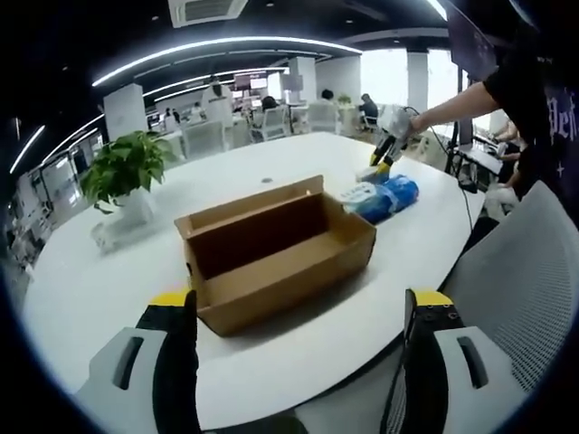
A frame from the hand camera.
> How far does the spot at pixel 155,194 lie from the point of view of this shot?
26.5 in.
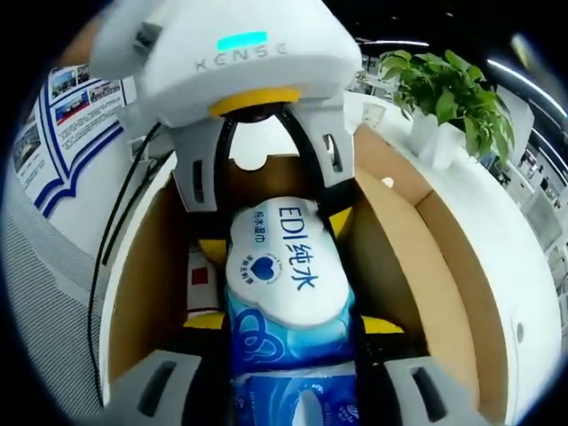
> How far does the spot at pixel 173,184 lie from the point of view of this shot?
5.4 in.
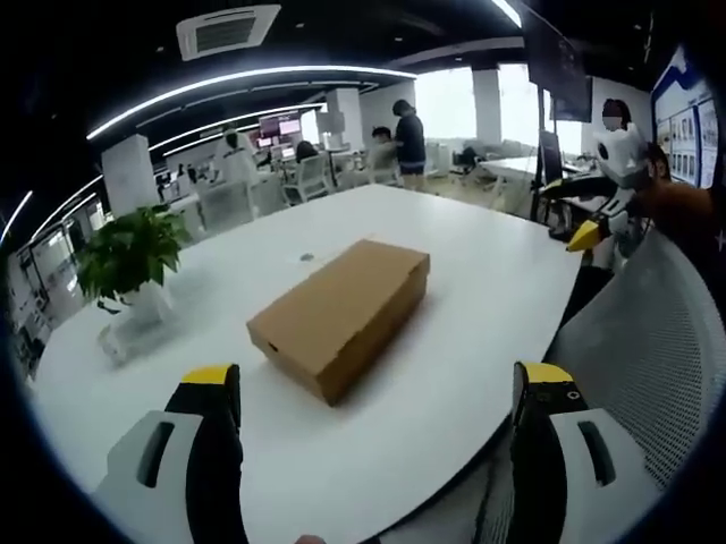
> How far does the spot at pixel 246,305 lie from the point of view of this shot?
19.4 in.
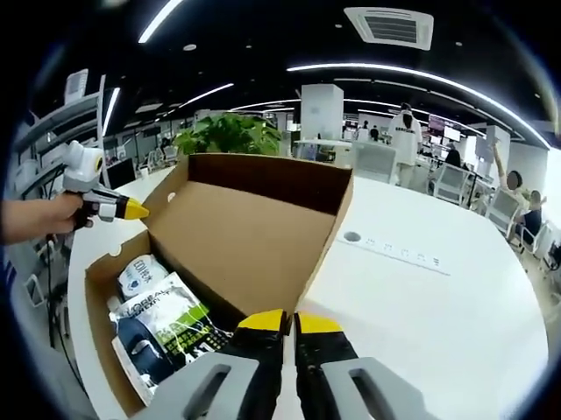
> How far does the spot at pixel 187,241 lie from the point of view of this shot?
8.3 in.
